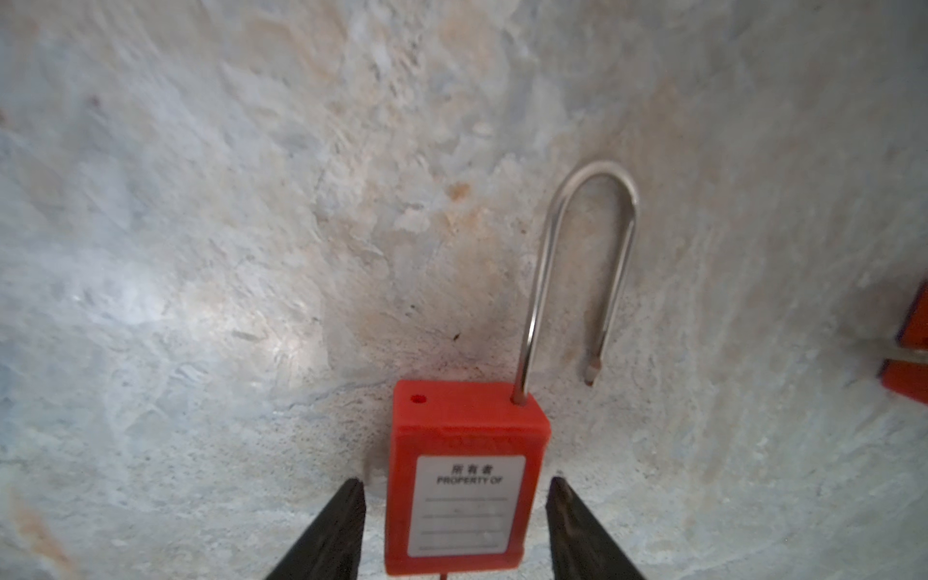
Does the extended centerline of the gripper come within 4.1 centimeters of the shackle?
=> nope
what in-plane offset gets the end effector aligned with the red padlock at [471, 431] in the wrist cam view
Give it in centimetres. Leave out the unit. Use signs: + is right and up.
=> 0.7, 2.9
Forward gap along the gripper's pointing direction between gripper tips and the shackle? Give it in centimetres. Leave out the unit.
=> 2.6
